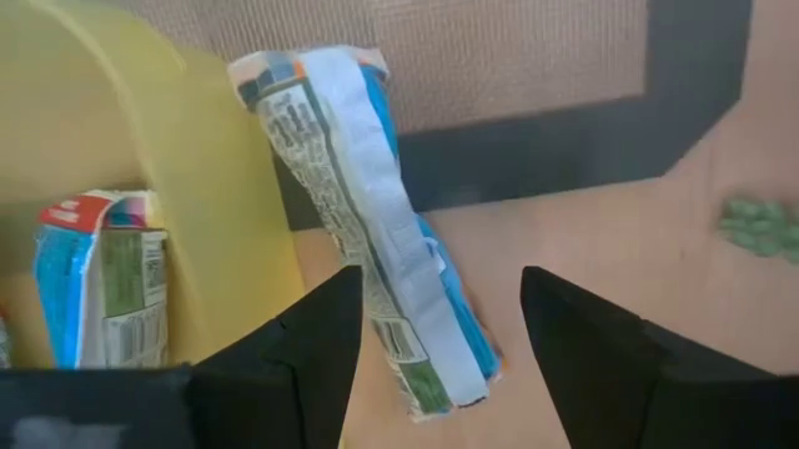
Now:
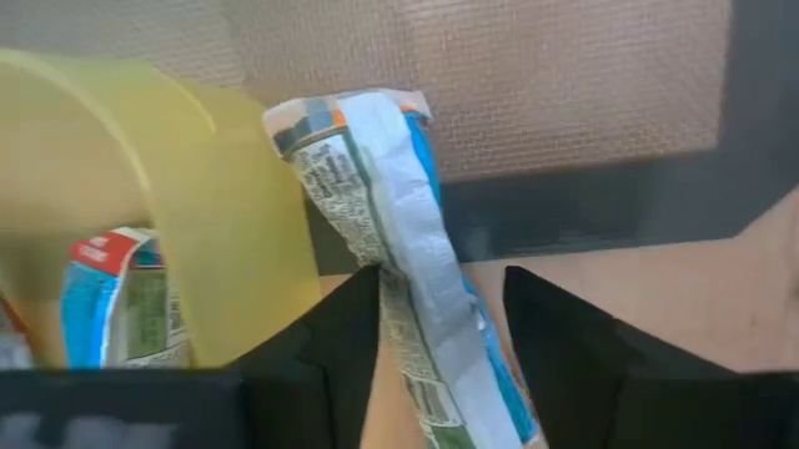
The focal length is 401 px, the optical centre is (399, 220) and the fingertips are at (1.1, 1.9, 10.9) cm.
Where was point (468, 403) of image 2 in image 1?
[431, 338]
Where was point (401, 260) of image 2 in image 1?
[358, 201]
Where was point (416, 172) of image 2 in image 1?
[371, 121]
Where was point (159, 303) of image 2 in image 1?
[135, 262]
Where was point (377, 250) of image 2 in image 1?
[335, 194]
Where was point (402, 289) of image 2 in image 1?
[361, 232]
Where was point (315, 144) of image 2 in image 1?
[277, 93]
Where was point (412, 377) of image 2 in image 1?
[378, 319]
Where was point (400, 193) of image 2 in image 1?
[356, 140]
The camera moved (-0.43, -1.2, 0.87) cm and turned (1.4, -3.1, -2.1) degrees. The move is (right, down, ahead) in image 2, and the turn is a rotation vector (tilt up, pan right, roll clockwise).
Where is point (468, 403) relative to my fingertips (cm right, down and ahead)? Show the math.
Match in image 1: (431, 338)
Lens distortion: small
Without the rotation = (431, 338) rotated by (-1.4, 3.1, 2.1) degrees = (449, 351)
Disparity in y = 351 - 403 = -52 px
Pixels from centre = 351 - 220 = 131 px
Depth = (focal length * move down - pixels from centre * move ahead) / disparity = (401 * (-1.2) - 131 * 0.87) / (-52) = (-481.2 - 113.97) / (-52) = -595.17 / (-52) = 11.4 cm
Right of the camera = (x - centre x) * depth / focal length = (468 - 399) * 11.4 / 401 = 2.0 cm
Down from the camera = (y - centre y) * depth / focal length = (403 - 220) * 11.4 / 401 = 5.2 cm
Offset = (right, down, depth) - fingertips = (2.0, 5.2, 11.4) - (1.1, 1.9, 10.9) = (0.9, 3.3, 0.5) cm
Between the fingers? no
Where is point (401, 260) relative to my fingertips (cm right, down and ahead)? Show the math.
Match in image 1: (358, 201)
Lens distortion: small
Without the rotation = (358, 201) rotated by (-1.4, 3.1, 2.1) degrees = (380, 210)
Disparity in y = 210 - 260 = -50 px
Pixels from centre = 210 - 220 = -10 px
Depth = (focal length * move down - pixels from centre * move ahead) / disparity = (401 * (-1.2) - (-10) * 0.87) / (-50) = (-481.2 - (-8.7)) / (-50) = -472.5 / (-50) = 9.4 cm
Right of the camera = (x - centre x) * depth / focal length = (401 - 399) * 9.4 / 401 = 0.0 cm
Down from the camera = (y - centre y) * depth / focal length = (260 - 220) * 9.4 / 401 = 0.9 cm
Offset = (right, down, depth) - fingertips = (0.0, 0.9, 9.4) - (1.1, 1.9, 10.9) = (-1.1, -1.0, -1.5) cm
Between the fingers? maybe
